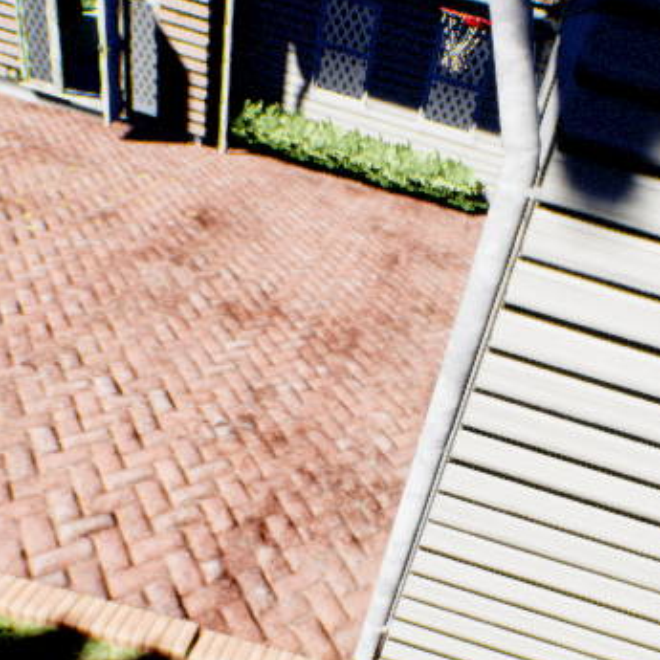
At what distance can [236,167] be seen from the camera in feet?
36.7

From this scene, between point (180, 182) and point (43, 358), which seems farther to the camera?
point (180, 182)

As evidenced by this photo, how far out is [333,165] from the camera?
455 inches

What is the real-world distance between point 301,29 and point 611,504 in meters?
11.1

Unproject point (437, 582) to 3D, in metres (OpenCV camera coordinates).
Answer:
(0.48, 1.14, 2.58)

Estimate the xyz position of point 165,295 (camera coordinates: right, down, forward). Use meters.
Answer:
(-1.63, -0.29, 6.67)

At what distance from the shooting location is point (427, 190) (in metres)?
11.2

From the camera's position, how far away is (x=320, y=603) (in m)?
3.48

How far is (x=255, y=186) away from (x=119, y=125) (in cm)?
331

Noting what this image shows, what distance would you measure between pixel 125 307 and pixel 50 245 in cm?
155

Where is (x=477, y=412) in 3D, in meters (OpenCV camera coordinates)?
(0.54, 0.30, 2.17)

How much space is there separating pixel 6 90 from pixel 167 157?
384 cm

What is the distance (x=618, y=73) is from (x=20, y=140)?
34.1ft

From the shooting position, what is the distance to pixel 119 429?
469 cm

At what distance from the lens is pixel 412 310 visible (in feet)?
23.9

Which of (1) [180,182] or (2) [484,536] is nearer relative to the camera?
(2) [484,536]

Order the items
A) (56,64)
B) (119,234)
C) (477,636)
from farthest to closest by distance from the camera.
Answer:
(56,64) → (119,234) → (477,636)

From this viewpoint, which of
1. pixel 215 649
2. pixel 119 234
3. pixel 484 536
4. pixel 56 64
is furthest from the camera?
pixel 56 64

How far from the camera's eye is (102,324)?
5987 millimetres

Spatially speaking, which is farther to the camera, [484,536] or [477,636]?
[477,636]

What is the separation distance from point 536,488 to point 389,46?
1046 cm

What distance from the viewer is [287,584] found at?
358 cm

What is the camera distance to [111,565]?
11.8 feet
